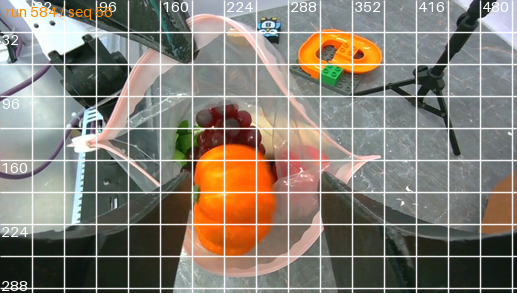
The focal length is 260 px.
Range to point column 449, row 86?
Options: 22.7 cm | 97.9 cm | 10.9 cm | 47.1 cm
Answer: 47.1 cm
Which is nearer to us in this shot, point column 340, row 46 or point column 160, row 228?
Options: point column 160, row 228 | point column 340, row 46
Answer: point column 160, row 228
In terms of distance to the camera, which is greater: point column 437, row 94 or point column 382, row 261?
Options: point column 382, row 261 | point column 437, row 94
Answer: point column 437, row 94
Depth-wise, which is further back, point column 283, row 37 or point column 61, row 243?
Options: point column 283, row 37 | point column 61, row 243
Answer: point column 283, row 37
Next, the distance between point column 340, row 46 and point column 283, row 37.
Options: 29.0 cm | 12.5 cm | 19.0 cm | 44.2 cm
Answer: 12.5 cm
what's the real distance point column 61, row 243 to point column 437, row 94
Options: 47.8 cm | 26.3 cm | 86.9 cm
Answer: 47.8 cm
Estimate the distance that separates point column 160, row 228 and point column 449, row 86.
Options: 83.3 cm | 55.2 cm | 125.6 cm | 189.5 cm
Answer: 55.2 cm
